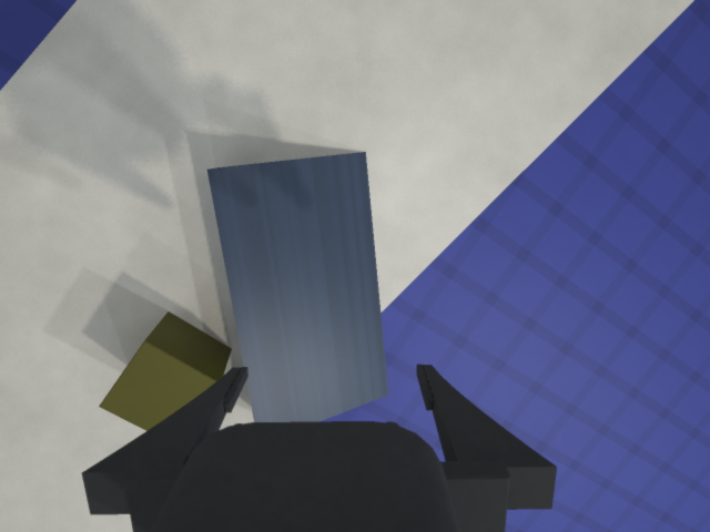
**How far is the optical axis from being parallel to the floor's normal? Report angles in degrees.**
16

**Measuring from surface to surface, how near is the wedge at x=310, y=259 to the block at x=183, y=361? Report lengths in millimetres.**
10

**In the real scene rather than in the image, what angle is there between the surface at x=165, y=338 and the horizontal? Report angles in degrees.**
90

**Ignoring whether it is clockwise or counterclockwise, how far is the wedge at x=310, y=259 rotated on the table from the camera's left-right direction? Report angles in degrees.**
84

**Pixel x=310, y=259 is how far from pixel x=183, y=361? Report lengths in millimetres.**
82

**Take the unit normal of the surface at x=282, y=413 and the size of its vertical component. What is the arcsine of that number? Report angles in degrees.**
70

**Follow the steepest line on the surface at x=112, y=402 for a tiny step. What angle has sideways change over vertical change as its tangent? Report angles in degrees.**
90

